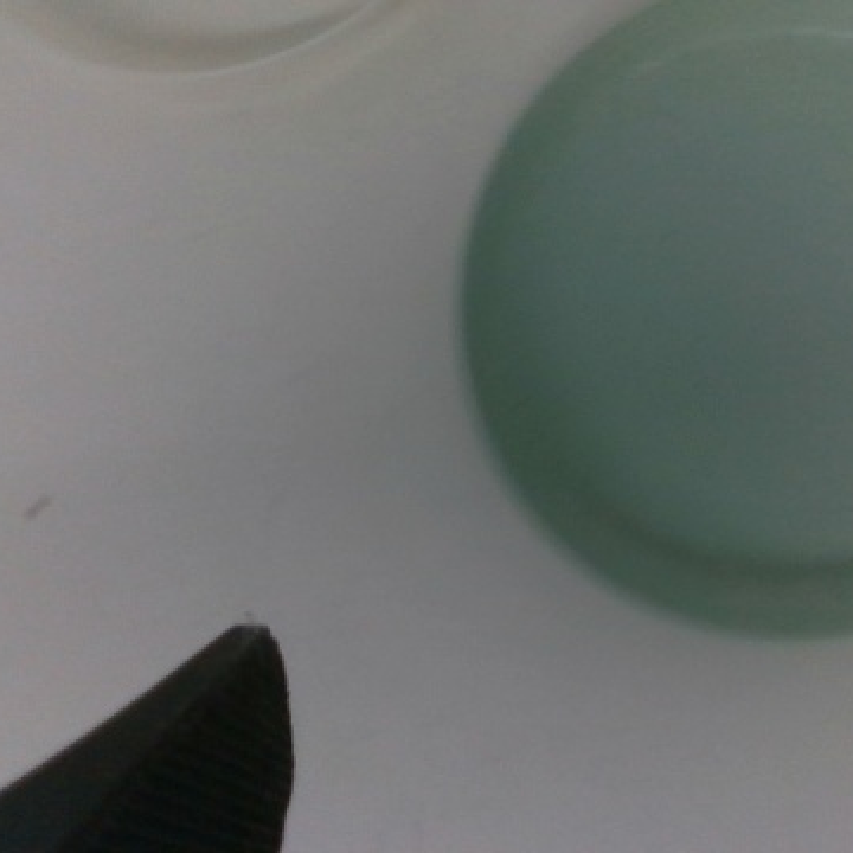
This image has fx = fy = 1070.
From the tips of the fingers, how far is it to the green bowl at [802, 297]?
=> 0.206 metres
